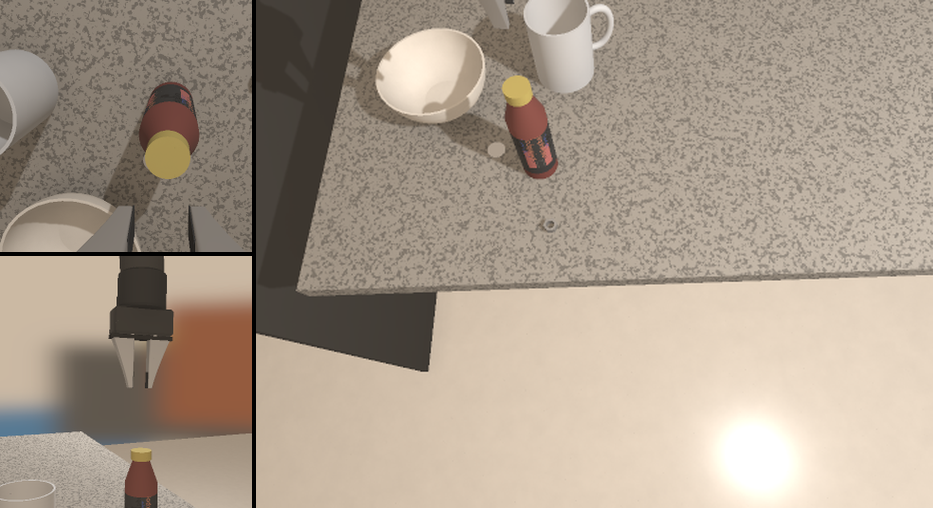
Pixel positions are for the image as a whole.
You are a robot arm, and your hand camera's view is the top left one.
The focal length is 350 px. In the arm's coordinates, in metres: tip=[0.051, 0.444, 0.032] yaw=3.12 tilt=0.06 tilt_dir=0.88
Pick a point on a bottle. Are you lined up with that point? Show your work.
Bottle: pixel (169, 130)
Going straight down, the gripper lands at: (167, 143)
Gap right in the picture ≈ 0.001 m
Gap up in the picture ≈ 0.003 m
Picture right, in the arm's axes = (cos(yaw), sin(yaw)) = (cos(3.12), sin(3.12)) = (-1.000, 0.022)
Picture up, in the arm's axes = (-sin(yaw), cos(yaw)) = (-0.022, -1.000)
Move = gap right × picture right + gap up × picture up = 0.001 × (-1.000, 0.022) + 0.003 × (-0.022, -1.000) = (-0.001, -0.003) m
Goal = tip + move = (0.051, 0.444) + (-0.001, -0.003) = (0.050, 0.441) m
Distance to move = √((-0.001)² + (-0.003)²) = 0.003 m
Lined up (within 0.02 m)? 0.003 < 0.02, so yes
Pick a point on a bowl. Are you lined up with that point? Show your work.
Bowl: pixel (55, 238)
Going straight down, the gripper lands at: (167, 143)
Gap right in the picture ≈ -0.134 m
Gap up in the picture ≈ -0.176 m
Picture right, in the arm's axes = (cos(yaw), sin(yaw)) = (cos(3.12), sin(3.12)) = (-1.000, 0.022)
Picture up, in the arm's axes = (-sin(yaw), cos(yaw)) = (-0.022, -1.000)
Move = gap right × picture right + gap up × picture up = -0.134 × (-1.000, 0.022) + (-0.176) × (-0.022, -1.000) = (0.138, 0.173) m
Goal = tip + move = (0.051, 0.444) + (0.138, 0.173) = (0.189, 0.617) m
Distance to move = √(0.138² + 0.173²) = 0.221 m
Lined up (within 0.02 m)? 0.221 ≥ 0.02, so no
